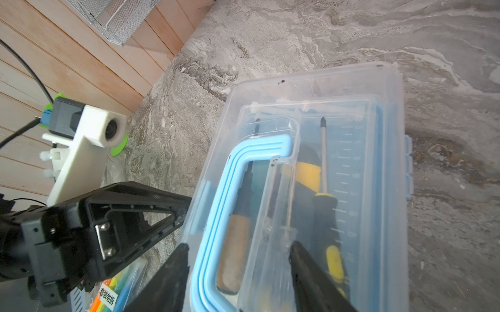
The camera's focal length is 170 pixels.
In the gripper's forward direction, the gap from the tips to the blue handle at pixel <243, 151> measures 0.06 metres.
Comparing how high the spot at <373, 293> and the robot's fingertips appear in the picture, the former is lower.
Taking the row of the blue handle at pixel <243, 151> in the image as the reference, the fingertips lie below it.
